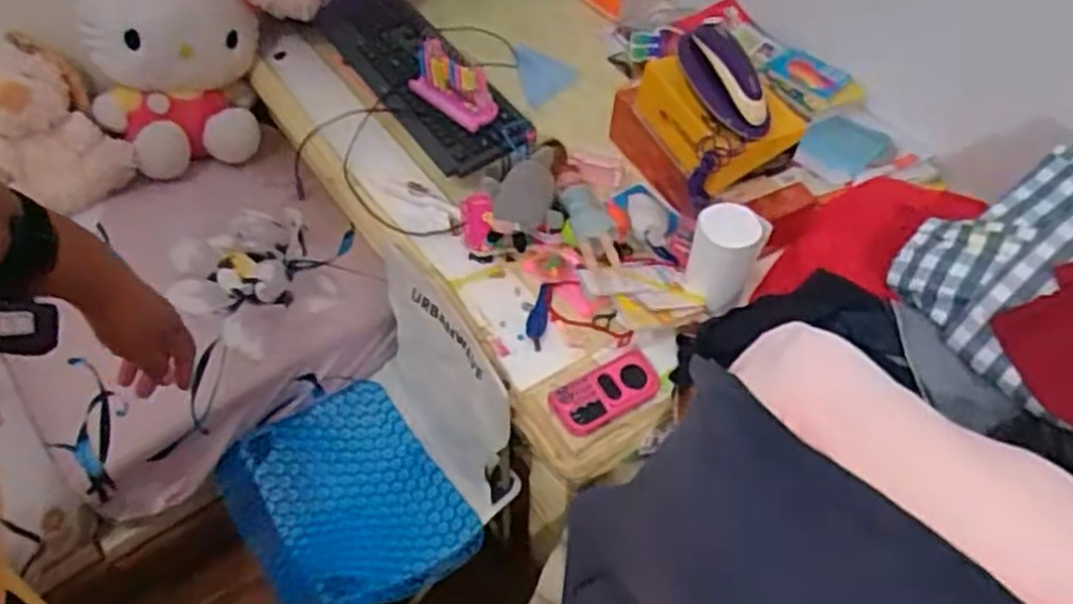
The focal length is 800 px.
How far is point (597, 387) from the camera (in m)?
0.972
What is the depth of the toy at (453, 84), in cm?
127.8
